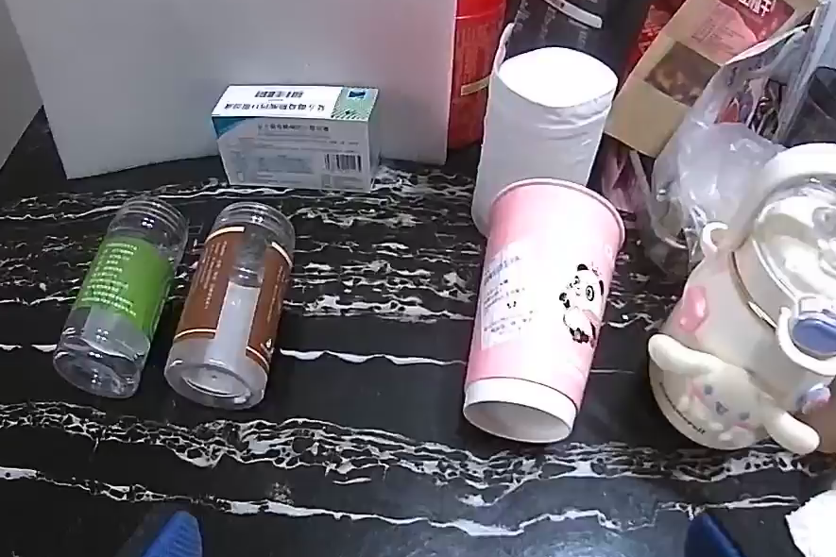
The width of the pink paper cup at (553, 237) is 7.0 centimeters.
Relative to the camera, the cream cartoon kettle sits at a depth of 22.7 centimeters.
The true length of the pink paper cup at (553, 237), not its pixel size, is 15.4 centimeters.
